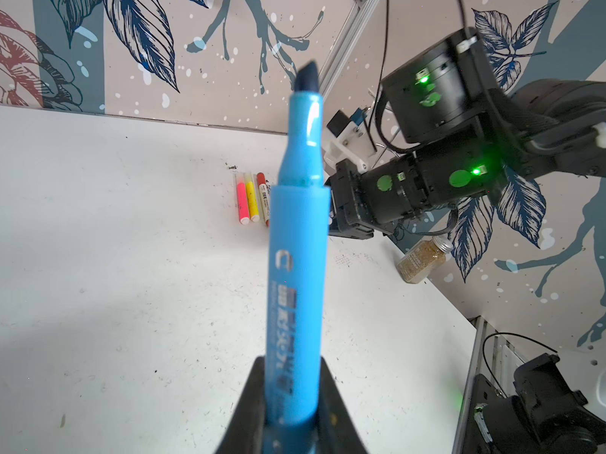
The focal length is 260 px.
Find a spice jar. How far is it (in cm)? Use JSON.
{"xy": [424, 257], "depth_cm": 54.6}
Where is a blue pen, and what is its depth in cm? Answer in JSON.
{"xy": [293, 303], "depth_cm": 5.8}
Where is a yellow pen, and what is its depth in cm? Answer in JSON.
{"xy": [247, 175], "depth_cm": 54.4}
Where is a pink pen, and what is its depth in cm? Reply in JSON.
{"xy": [242, 202], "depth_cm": 46.4}
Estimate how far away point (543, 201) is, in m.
0.53
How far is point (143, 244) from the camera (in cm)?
32.7
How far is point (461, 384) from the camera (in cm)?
43.8
